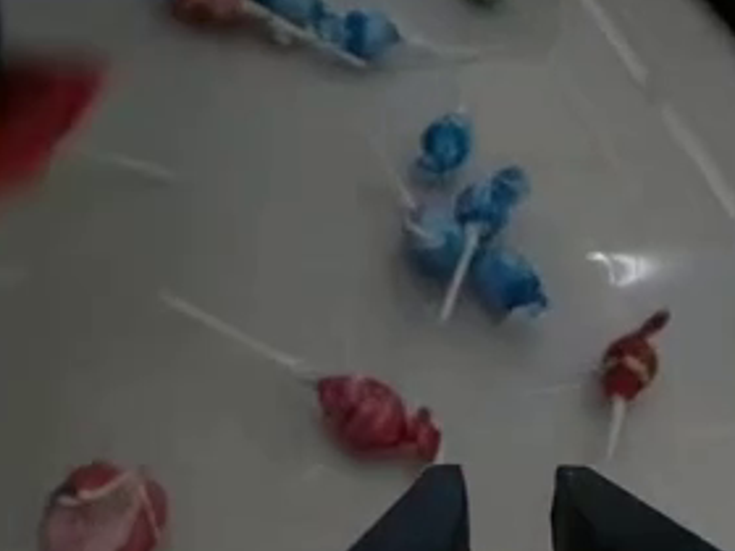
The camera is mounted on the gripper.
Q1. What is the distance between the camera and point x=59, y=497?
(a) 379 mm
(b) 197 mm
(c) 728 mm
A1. (b) 197 mm

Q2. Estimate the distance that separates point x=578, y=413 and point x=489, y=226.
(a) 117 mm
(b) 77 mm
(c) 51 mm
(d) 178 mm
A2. (b) 77 mm

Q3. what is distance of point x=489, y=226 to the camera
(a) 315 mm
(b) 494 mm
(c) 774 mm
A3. (a) 315 mm

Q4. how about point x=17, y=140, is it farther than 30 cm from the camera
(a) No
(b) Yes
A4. (a) No

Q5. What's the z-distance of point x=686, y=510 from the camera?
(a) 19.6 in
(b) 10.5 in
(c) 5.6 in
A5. (b) 10.5 in

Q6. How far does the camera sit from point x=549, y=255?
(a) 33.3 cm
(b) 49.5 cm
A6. (a) 33.3 cm

